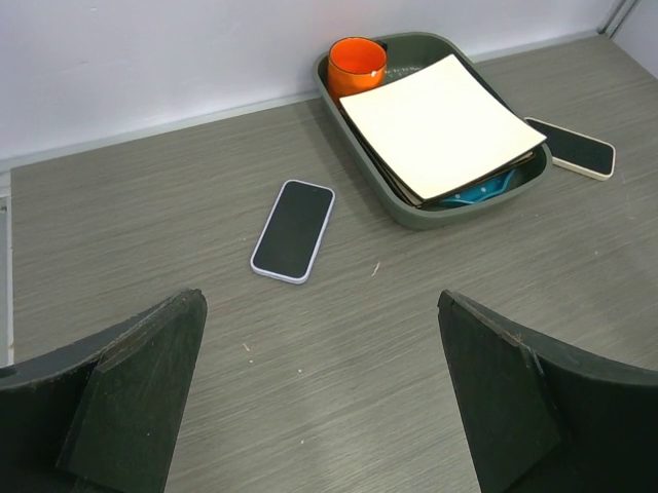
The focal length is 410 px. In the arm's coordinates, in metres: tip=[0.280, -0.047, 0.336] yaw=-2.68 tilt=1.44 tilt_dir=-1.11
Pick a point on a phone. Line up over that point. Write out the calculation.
Phone: at (291, 236)
Spot straight below the gripper: (315, 428)
Error right in the picture: about -0.034 m
Error up in the picture: about 0.227 m
Picture right, in the arm's axes = (cos(yaw), sin(yaw)) = (cos(-2.68), sin(-2.68)) = (-0.895, -0.445)
Picture up, in the arm's axes = (-sin(yaw), cos(yaw)) = (0.445, -0.895)
Move = error right * picture right + error up * picture up = -0.034 * (-0.895, -0.445) + 0.227 * (0.445, -0.895) = (0.131, -0.188) m
Target = tip + move = (0.280, -0.047) + (0.131, -0.188) = (0.411, -0.235) m
Length of the move = sqrt(0.131^2 + (-0.188)^2) = 0.229 m
Lined up to begin with (within 0.02 m)? 0.229 >= 0.02, so no
